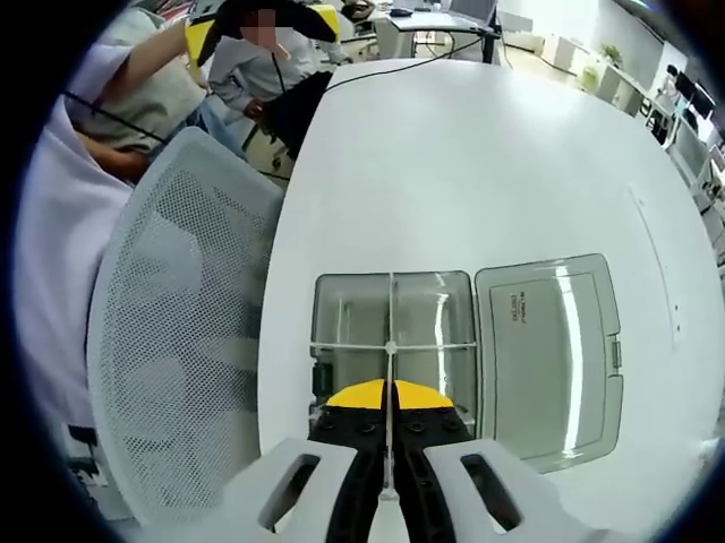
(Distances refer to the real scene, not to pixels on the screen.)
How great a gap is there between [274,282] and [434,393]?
19.9cm

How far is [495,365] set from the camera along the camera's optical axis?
0.463 feet

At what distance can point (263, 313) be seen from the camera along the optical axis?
22.3cm

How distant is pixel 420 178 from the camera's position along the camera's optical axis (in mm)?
259

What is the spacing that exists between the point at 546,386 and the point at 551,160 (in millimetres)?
317

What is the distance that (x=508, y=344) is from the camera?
0.145 m

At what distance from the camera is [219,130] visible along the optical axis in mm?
523

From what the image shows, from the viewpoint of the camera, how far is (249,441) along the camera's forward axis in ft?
0.602

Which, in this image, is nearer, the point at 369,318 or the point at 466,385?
the point at 466,385

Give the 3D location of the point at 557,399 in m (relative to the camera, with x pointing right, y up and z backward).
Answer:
(0.125, -0.088, -0.116)

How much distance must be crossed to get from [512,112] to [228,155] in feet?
1.485

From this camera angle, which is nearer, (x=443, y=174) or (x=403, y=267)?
(x=403, y=267)

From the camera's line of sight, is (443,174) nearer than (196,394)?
No

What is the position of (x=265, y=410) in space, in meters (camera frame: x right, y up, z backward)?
(-0.112, -0.132, -0.186)

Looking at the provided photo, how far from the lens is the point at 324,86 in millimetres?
849

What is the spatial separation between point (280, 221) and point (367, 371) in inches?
7.72

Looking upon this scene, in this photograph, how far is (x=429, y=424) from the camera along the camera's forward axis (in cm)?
7.0
